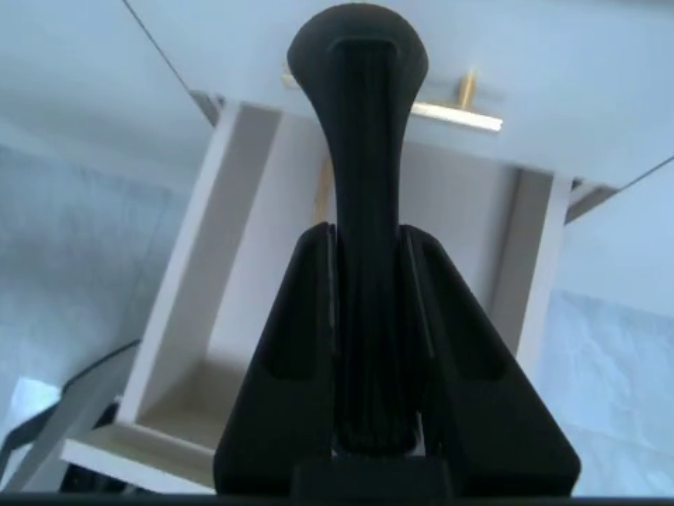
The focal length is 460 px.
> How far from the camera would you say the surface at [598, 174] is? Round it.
Approximately 41 centimeters.
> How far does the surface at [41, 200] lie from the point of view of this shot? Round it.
Roughly 103 centimeters.
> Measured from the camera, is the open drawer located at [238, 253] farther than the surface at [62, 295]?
No.
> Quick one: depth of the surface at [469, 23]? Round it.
The surface at [469, 23] sits about 26 centimeters away.
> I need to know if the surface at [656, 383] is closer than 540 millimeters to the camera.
No.
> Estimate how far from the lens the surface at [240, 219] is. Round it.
56 centimeters, roughly.
